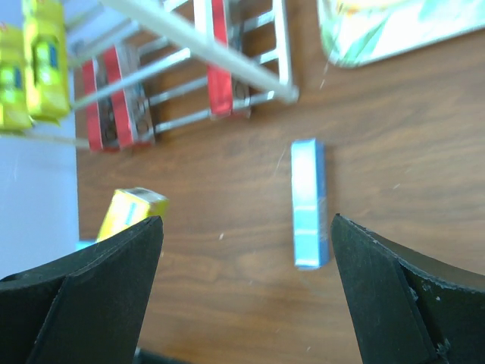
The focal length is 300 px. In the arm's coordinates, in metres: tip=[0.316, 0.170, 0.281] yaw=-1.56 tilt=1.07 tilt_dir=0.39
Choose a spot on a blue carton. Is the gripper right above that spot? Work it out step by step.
Blue carton: at (308, 185)
Going straight down, the gripper lands at: (367, 213)
Error right in the picture ≈ -0.062 m
Error up in the picture ≈ 0.036 m
Picture right, in the arm's axes = (cos(yaw), sin(yaw)) = (cos(-1.56), sin(-1.56)) = (0.011, -1.000)
Picture up, in the arm's axes = (-sin(yaw), cos(yaw)) = (1.000, 0.011)
Move = error right × picture right + error up × picture up = -0.062 × (0.011, -1.000) + 0.036 × (1.000, 0.011) = (0.035, 0.062) m
Goal = tip + move = (0.316, 0.170) + (0.035, 0.062) = (0.351, 0.232) m
Length of the move = √(0.035² + 0.062²) = 0.071 m
Lined up (within 0.02 m)? 0.071 ≥ 0.02, so no
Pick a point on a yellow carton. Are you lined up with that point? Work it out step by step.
Yellow carton: at (44, 30)
Going straight down, the gripper lands at: (367, 213)
Error right in the picture ≈ -0.342 m
Error up in the picture ≈ 0.239 m
Picture right, in the arm's axes = (cos(yaw), sin(yaw)) = (cos(-1.56), sin(-1.56)) = (0.011, -1.000)
Picture up, in the arm's axes = (-sin(yaw), cos(yaw)) = (1.000, 0.011)
Move = error right × picture right + error up × picture up = -0.342 × (0.011, -1.000) + 0.239 × (1.000, 0.011) = (0.235, 0.345) m
Goal = tip + move = (0.316, 0.170) + (0.235, 0.345) = (0.551, 0.515) m
Length of the move = √(0.235² + 0.345²) = 0.417 m
Lined up (within 0.02 m)? 0.417 ≥ 0.02, so no
